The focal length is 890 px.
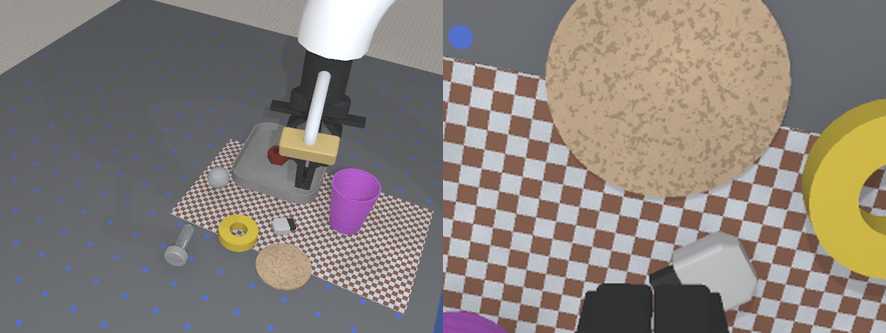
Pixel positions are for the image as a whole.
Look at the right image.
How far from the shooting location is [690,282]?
36.2cm

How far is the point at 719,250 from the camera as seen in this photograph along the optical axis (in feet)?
1.17

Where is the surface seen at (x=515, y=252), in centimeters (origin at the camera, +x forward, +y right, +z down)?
(37.4, -6.3, 3.6)

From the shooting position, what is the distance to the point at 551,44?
1.109 feet

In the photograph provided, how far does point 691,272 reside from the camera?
36.0 centimetres

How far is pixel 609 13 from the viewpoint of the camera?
0.33 m

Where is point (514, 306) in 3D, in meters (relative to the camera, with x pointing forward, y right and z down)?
(0.384, -0.066, 0.061)

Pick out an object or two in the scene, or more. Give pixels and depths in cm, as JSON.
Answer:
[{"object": "plug", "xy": [712, 267], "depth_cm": 36.0}, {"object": "coaster", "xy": [667, 77], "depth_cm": 34.3}]

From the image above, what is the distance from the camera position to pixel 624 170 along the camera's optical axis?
1.171ft

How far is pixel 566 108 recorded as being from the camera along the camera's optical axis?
0.35 metres

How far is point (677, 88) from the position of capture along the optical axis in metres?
0.34
